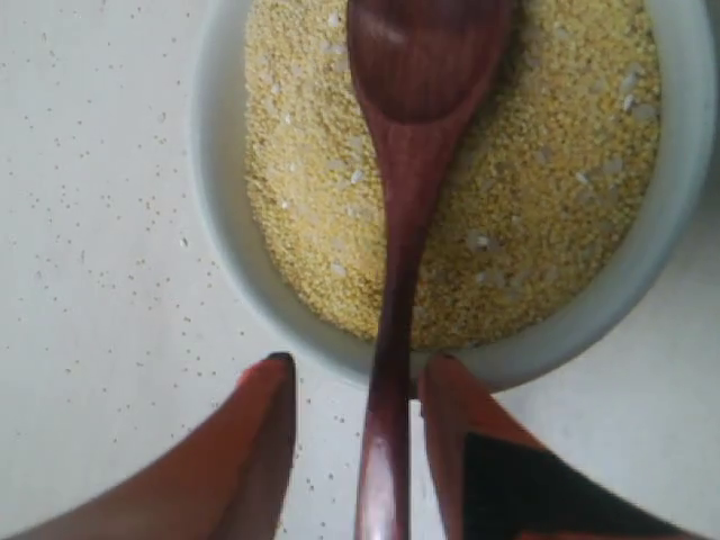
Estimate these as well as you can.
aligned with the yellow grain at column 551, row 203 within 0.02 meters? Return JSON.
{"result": false}

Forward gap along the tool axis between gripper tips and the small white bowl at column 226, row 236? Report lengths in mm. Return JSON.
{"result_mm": 46}

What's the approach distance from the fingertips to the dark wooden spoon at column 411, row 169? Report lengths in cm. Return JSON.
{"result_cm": 2.4}

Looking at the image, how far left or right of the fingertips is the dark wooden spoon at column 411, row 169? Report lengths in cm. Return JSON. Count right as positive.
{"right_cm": 1.0}

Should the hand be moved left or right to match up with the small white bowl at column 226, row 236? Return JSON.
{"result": "left"}

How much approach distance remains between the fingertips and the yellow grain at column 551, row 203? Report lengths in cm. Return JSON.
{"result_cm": 1.5}

